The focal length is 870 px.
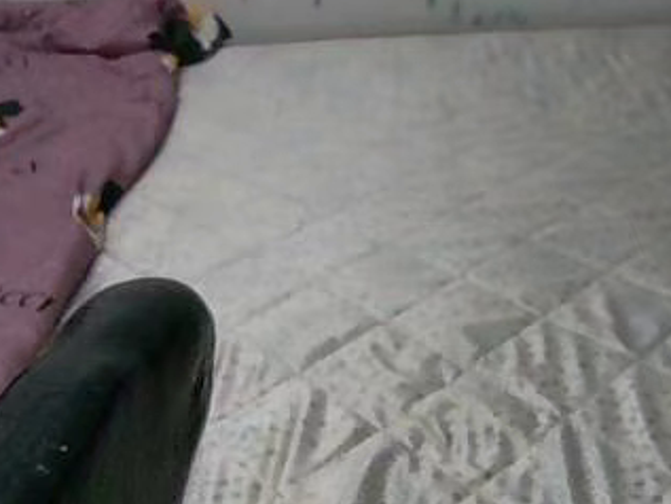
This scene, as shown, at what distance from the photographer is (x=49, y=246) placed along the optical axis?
2.830 ft

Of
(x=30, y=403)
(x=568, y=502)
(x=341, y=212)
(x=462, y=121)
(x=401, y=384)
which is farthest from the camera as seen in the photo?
(x=462, y=121)

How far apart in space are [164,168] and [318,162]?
0.183 metres

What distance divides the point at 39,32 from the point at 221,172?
0.485 meters

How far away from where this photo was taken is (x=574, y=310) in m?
0.720

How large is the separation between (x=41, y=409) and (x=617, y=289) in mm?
721

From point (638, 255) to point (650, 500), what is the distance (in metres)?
0.301

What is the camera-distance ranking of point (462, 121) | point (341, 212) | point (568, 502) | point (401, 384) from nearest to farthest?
point (568, 502), point (401, 384), point (341, 212), point (462, 121)

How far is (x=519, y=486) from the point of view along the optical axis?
0.565 metres

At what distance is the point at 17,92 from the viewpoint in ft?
3.965

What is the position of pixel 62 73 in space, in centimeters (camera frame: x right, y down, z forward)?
(-37.1, -24.3, 123.9)

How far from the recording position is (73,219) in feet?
2.975

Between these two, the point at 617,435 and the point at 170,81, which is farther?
the point at 170,81

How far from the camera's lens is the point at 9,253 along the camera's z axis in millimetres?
861

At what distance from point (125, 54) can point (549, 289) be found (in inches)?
30.61

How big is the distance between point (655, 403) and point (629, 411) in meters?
0.021

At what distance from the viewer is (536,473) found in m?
0.572

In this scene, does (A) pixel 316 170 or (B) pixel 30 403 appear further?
(A) pixel 316 170

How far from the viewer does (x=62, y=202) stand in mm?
934

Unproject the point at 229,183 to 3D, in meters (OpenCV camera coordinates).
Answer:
(-0.118, -0.076, 0.995)

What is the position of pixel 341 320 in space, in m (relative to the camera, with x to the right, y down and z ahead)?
(0.006, 0.060, 0.747)

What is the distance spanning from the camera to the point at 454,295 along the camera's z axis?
75.9 centimetres

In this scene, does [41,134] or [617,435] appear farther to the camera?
[41,134]
